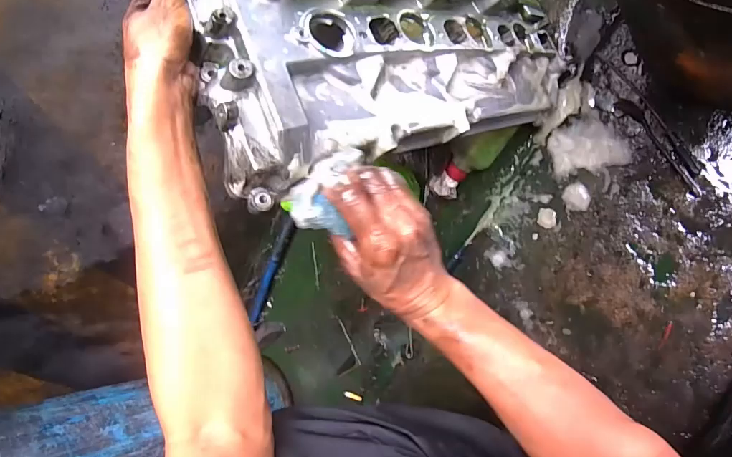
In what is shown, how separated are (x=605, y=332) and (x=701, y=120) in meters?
0.33

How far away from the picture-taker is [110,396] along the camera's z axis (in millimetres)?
688

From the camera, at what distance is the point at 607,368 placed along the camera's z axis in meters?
0.53

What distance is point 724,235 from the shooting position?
0.44 meters

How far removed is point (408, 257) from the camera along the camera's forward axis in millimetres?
331

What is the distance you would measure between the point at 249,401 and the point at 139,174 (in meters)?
0.18

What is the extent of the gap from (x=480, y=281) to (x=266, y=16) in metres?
0.52

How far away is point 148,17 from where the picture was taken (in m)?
0.28

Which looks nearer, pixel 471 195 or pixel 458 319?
pixel 458 319

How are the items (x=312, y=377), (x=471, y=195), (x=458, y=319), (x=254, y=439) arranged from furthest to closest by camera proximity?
(x=312, y=377)
(x=471, y=195)
(x=458, y=319)
(x=254, y=439)

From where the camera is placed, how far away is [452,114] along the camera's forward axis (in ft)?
1.41

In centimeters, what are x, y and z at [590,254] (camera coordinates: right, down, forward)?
(31.0, 3.0, 56.0)

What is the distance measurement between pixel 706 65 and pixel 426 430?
481mm

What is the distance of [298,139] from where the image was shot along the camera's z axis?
0.31 metres

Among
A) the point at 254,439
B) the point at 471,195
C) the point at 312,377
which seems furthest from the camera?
the point at 312,377

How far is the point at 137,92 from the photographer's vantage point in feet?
0.91

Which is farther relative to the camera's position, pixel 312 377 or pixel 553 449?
pixel 312 377

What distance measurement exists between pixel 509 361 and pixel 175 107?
0.32 m

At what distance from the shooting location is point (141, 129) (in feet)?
0.91

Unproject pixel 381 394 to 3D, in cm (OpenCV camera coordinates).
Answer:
(2.6, 32.0, 81.9)

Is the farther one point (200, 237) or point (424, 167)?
point (424, 167)

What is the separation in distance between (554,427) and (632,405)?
304 mm

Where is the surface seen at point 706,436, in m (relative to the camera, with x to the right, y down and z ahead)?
(0.434, 0.254, 0.395)
